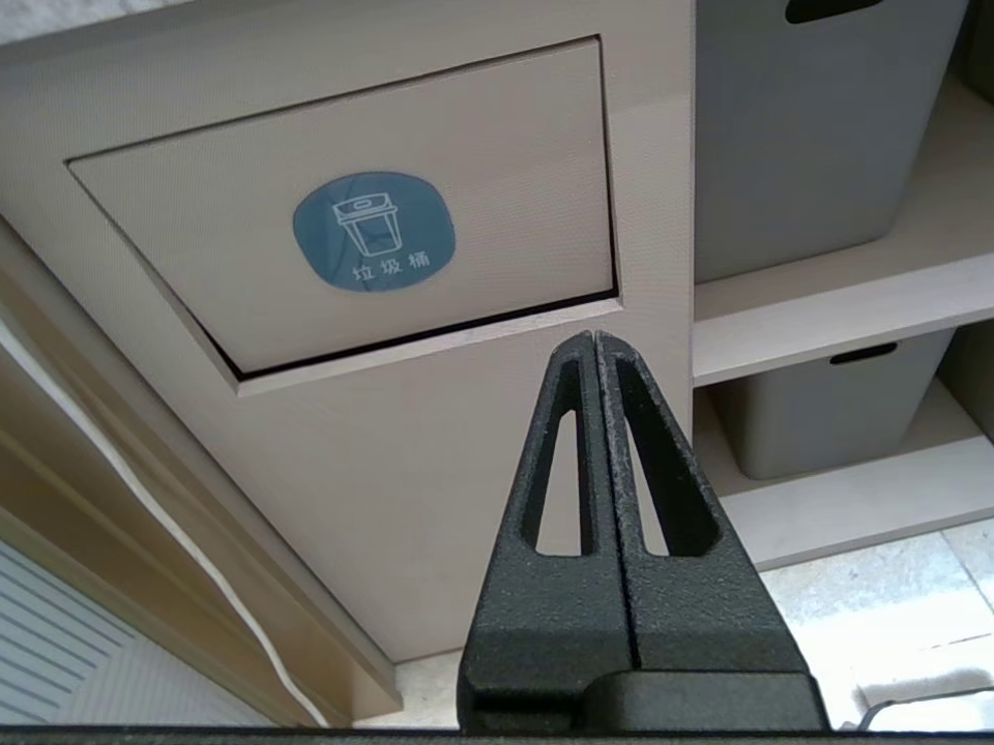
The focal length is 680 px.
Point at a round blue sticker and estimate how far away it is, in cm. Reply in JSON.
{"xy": [375, 234], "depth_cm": 45.2}
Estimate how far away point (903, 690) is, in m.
0.82
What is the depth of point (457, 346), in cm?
52.5
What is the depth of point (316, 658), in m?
0.77
